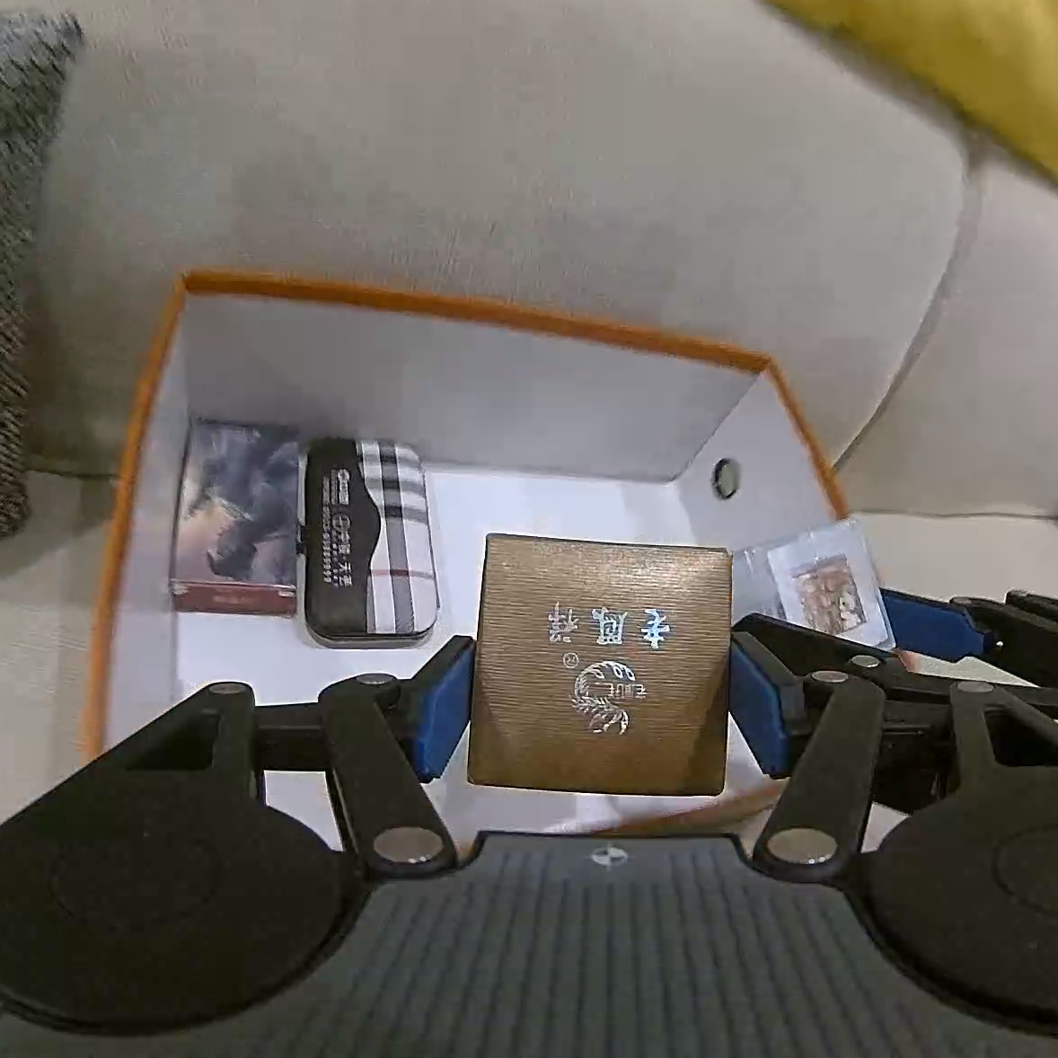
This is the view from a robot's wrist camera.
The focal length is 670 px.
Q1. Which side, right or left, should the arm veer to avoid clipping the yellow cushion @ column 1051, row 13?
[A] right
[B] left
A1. [B]

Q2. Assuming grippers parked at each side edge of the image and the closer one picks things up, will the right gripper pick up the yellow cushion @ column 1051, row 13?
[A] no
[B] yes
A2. [B]

